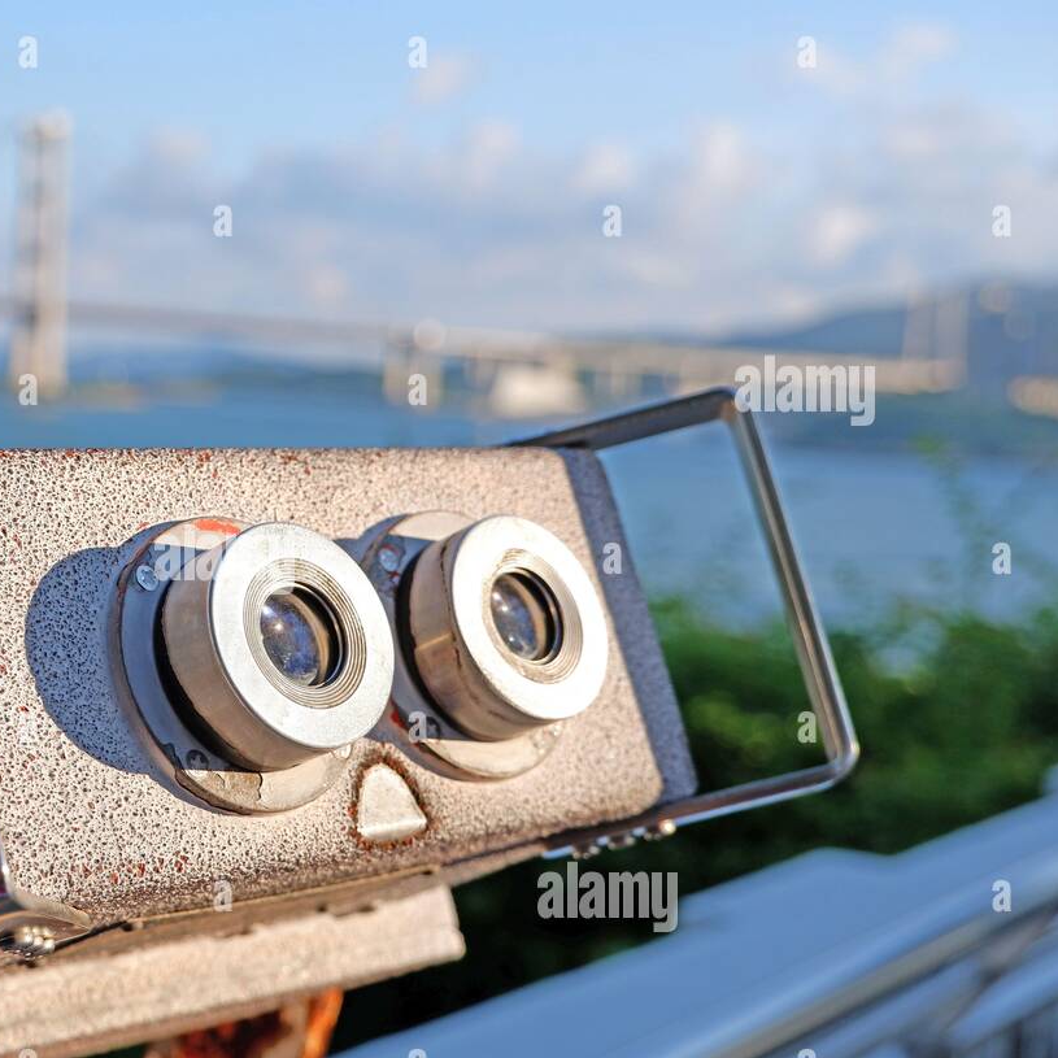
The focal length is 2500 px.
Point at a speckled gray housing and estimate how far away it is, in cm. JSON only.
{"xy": [88, 739], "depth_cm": 56.6}
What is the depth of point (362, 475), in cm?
63.9
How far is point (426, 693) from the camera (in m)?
0.618
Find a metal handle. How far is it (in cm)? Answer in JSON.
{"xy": [791, 601], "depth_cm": 72.7}
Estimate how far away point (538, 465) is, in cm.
69.2
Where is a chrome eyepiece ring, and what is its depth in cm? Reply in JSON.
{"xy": [279, 645], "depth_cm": 58.7}
